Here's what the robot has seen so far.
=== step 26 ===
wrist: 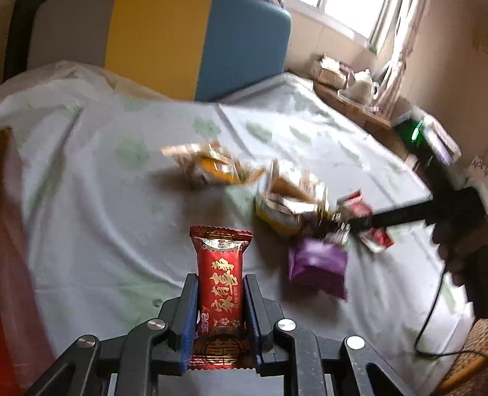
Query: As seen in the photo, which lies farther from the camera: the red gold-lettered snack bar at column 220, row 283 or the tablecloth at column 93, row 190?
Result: Of the red gold-lettered snack bar at column 220, row 283 and the tablecloth at column 93, row 190, the one farther from the camera is the tablecloth.
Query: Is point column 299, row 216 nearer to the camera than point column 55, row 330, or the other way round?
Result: For point column 55, row 330 versus point column 299, row 216, closer to the camera is point column 55, row 330.
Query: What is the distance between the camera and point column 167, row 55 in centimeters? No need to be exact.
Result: From the lens, point column 167, row 55 is about 73 cm away.
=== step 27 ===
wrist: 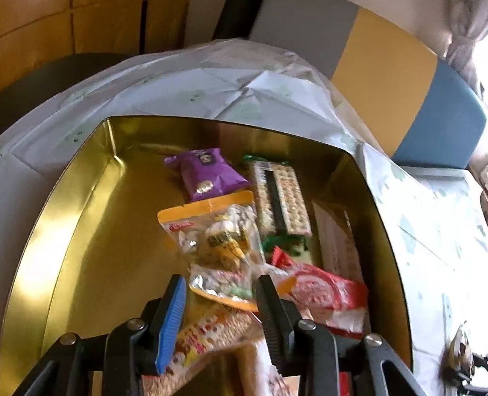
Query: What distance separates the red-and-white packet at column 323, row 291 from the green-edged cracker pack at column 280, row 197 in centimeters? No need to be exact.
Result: As the crow flies, the red-and-white packet at column 323, row 291 to the green-edged cracker pack at column 280, row 197 is 9 cm.
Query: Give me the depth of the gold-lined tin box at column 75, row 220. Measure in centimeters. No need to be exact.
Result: Measured from the camera, the gold-lined tin box at column 75, row 220 is 17 cm away.
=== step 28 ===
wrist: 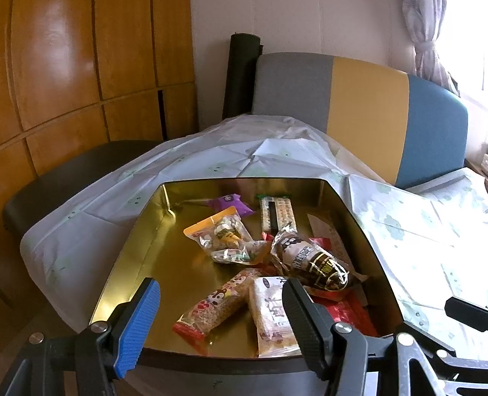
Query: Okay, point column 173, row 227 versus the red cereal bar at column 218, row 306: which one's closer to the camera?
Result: Of point column 173, row 227 and the red cereal bar at column 218, row 306, the one in front from the camera's view is the red cereal bar at column 218, row 306.
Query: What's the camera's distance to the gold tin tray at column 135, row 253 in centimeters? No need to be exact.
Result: The gold tin tray at column 135, row 253 sits 25 cm from the camera.
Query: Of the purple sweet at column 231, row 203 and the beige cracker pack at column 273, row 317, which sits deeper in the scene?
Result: Comparing the beige cracker pack at column 273, row 317 and the purple sweet at column 231, row 203, the more distant object is the purple sweet.
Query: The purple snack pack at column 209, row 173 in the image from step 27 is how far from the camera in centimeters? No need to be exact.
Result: The estimated depth of the purple snack pack at column 209, row 173 in the image from step 27 from the camera is 19 cm.
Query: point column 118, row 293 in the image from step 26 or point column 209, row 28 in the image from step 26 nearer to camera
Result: Measured from the camera, the closer of point column 118, row 293 in the image from step 26 and point column 209, row 28 in the image from step 26 is point column 118, row 293 in the image from step 26.
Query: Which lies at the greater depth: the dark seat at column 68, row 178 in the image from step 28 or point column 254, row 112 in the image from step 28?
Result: Of the pair the dark seat at column 68, row 178 in the image from step 28 and point column 254, row 112 in the image from step 28, the one farther out is point column 254, row 112 in the image from step 28.
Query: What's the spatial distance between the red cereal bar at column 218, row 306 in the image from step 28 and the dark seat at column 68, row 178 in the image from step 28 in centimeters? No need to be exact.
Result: The real-world distance between the red cereal bar at column 218, row 306 in the image from step 28 and the dark seat at column 68, row 178 in the image from step 28 is approximately 64 cm.
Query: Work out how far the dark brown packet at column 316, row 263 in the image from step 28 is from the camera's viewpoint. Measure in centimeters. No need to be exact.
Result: From the lens, the dark brown packet at column 316, row 263 in the image from step 28 is about 22 cm away.
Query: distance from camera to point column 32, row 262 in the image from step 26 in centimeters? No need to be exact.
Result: Along the camera's viewing axis, point column 32, row 262 in the image from step 26 is 11 cm out.
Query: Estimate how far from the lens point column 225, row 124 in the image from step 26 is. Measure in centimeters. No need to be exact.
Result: Point column 225, row 124 in the image from step 26 sits 37 cm from the camera.
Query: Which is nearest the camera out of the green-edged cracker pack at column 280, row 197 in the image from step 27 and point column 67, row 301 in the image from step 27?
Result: In the depth comparison of the green-edged cracker pack at column 280, row 197 in the image from step 27 and point column 67, row 301 in the image from step 27, the closer one is point column 67, row 301 in the image from step 27.
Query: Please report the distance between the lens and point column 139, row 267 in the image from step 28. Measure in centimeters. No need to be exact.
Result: Point column 139, row 267 in the image from step 28 has a depth from the camera of 26 cm.
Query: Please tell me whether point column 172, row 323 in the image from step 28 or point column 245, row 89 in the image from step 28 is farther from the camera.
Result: Of point column 172, row 323 in the image from step 28 and point column 245, row 89 in the image from step 28, the camera is farther from point column 245, row 89 in the image from step 28.
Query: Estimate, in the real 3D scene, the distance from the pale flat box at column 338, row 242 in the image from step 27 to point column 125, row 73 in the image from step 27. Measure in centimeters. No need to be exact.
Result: The actual distance between the pale flat box at column 338, row 242 in the image from step 27 and point column 125, row 73 in the image from step 27 is close to 47 cm.
